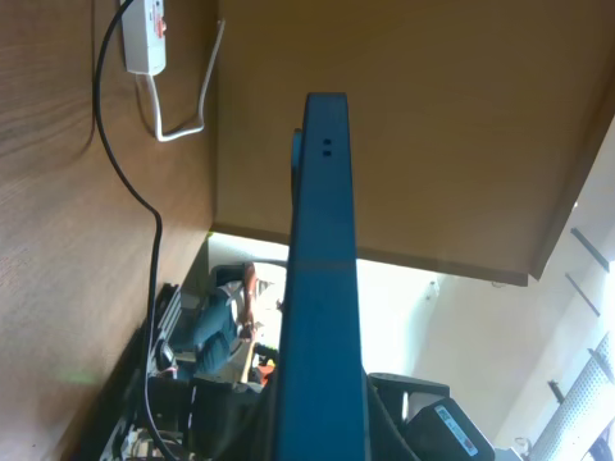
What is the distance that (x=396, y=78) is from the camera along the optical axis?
809 millimetres

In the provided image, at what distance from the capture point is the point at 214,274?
2.886 m

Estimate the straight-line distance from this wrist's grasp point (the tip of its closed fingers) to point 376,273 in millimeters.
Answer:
3011

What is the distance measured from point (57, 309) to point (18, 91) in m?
0.188

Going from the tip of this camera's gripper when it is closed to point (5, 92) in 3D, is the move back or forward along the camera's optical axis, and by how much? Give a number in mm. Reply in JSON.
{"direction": "forward", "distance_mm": 192}

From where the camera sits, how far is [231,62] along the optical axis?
83.2cm

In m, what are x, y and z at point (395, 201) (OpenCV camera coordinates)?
(0.201, -0.066, 0.940)

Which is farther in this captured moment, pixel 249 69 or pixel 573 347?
pixel 573 347

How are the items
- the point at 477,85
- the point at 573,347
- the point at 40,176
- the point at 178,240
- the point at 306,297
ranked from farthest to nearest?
the point at 573,347
the point at 477,85
the point at 178,240
the point at 40,176
the point at 306,297

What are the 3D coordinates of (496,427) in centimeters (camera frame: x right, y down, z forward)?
(172.3, 179.3, 368.1)

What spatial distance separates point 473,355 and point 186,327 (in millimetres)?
2276

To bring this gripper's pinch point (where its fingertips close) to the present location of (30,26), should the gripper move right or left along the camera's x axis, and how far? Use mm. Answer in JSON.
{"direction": "left", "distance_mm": 200}

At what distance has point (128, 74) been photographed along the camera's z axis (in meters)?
0.462

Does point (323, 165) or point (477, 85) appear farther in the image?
point (477, 85)

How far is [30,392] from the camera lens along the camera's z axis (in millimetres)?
355

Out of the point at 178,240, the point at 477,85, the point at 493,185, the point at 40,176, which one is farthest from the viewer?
the point at 493,185

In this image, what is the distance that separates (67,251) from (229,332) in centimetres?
229.1

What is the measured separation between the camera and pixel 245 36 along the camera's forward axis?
806 millimetres

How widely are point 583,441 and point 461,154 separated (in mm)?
2916

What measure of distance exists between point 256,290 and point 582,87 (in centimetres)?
229.9

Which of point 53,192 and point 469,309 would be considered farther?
point 469,309

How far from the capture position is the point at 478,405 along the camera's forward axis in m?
3.557

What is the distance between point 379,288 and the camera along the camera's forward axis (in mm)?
3102

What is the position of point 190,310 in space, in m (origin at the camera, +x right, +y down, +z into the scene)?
(-0.690, 0.474, 2.493)

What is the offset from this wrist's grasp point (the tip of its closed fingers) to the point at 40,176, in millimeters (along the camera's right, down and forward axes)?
(-212, -76, 238)

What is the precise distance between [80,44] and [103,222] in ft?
0.571

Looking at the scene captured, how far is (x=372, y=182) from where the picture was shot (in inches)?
36.32
